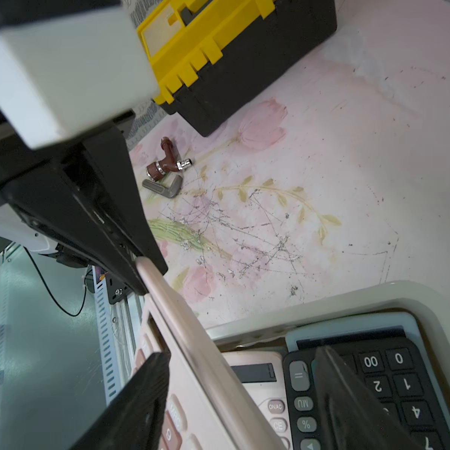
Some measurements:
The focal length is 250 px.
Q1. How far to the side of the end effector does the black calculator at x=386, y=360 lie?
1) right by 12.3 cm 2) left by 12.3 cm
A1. 1) right by 12.3 cm

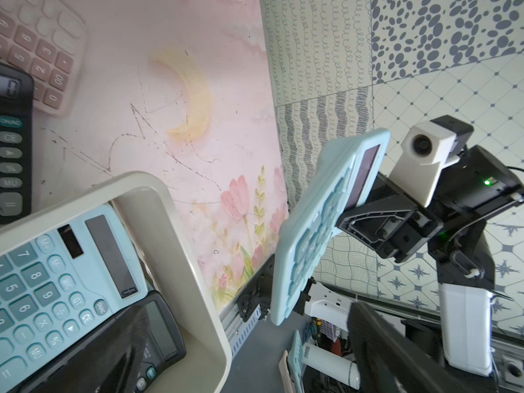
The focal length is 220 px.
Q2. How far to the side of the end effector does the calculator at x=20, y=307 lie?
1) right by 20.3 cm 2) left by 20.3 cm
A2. 2) left by 20.3 cm

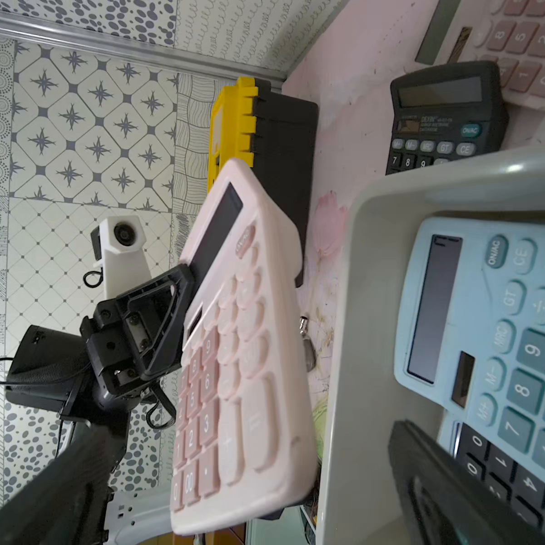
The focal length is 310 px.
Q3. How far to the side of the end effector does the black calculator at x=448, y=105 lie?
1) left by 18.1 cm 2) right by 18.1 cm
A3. 2) right by 18.1 cm

